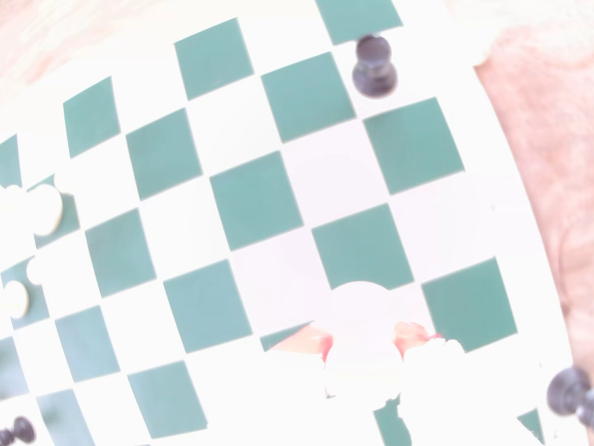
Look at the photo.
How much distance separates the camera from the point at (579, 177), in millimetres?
207
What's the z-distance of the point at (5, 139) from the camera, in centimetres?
25.6
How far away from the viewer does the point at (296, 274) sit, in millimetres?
223
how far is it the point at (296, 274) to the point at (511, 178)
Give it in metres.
0.105
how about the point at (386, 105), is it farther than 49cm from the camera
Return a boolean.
false
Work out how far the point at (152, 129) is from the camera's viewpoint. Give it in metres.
0.239
